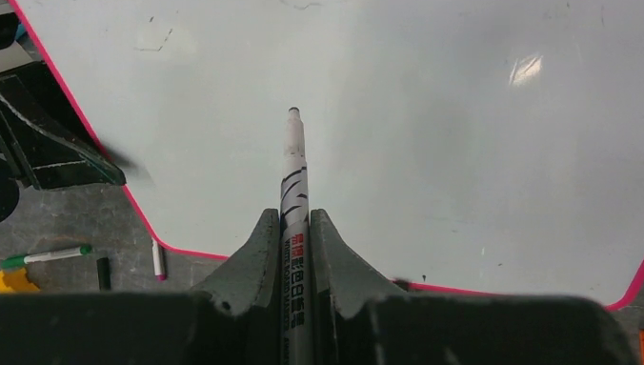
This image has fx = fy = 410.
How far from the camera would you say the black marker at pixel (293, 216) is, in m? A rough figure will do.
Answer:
0.12 m
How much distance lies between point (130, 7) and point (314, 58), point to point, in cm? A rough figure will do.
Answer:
12 cm
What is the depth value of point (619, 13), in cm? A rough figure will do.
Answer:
19 cm
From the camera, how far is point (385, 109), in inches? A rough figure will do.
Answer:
10 in
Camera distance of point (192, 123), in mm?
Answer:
302 mm
